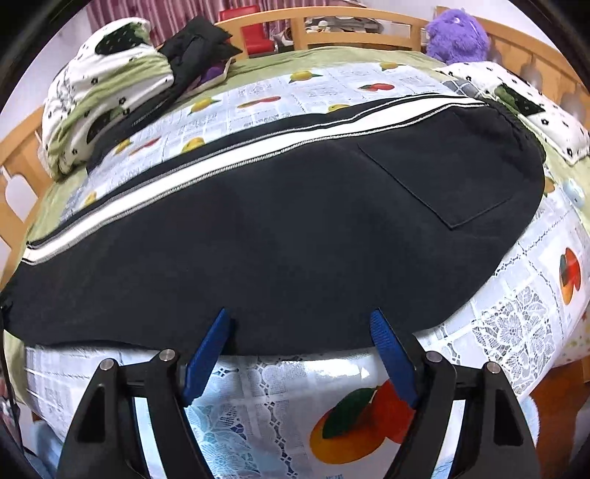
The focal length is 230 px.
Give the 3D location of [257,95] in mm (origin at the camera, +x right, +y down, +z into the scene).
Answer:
(-86, -317, 384)

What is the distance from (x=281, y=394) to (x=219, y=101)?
53.1cm

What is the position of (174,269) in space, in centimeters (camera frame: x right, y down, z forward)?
(-10.3, 1.5, 16.6)

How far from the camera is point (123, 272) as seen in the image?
17.2 cm

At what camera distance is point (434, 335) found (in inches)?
4.78

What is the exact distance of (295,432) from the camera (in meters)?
0.10

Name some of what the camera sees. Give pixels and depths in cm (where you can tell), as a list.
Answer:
- fruit-print cloth [346,409]: 10.7 cm
- purple plush toy [457,33]
- spotted pillow [516,103]
- dark jacket [195,48]

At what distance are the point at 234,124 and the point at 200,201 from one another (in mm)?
191

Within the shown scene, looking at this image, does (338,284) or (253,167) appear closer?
(338,284)

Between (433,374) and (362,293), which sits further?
(362,293)

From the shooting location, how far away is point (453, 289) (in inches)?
4.93

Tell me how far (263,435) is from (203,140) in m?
0.37

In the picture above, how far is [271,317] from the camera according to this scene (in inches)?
5.40

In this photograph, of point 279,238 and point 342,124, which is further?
point 342,124

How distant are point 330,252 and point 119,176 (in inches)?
16.24

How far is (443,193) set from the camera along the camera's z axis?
6.62 inches

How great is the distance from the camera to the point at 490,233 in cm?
13.7

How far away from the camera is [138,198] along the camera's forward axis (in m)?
0.24
